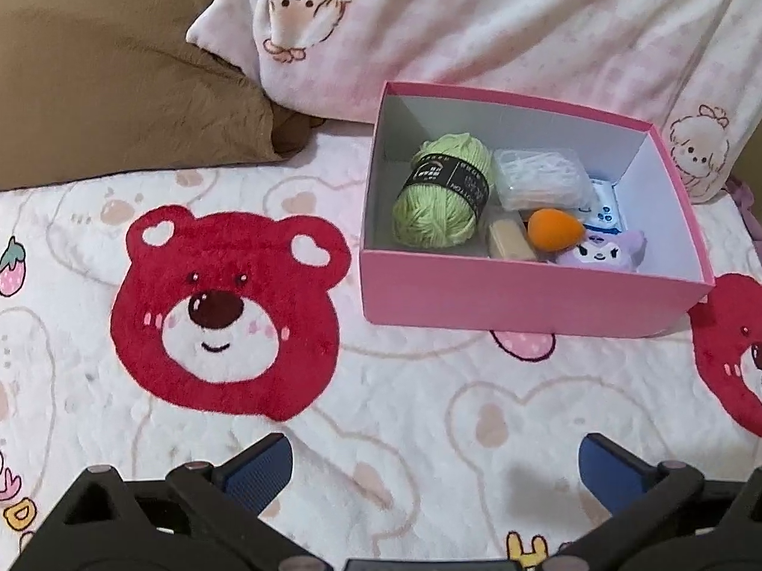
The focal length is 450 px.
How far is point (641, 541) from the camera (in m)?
0.068
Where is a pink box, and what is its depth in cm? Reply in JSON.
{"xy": [451, 288], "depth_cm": 32.7}
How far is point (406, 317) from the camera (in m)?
0.370
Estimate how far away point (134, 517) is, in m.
0.068
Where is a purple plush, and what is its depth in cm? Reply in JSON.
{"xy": [601, 250], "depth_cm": 39.6}
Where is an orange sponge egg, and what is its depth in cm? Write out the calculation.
Location: (551, 229)
Edges: (556, 209), (556, 252)
Size in the image = 252 - 209 = 43 px
Actual size: about 3.9 cm
Distance = focal length * actual size / size in the image = 450 * 3.9 / 43 = 40.8 cm
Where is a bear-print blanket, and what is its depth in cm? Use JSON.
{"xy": [144, 324], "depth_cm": 34.4}
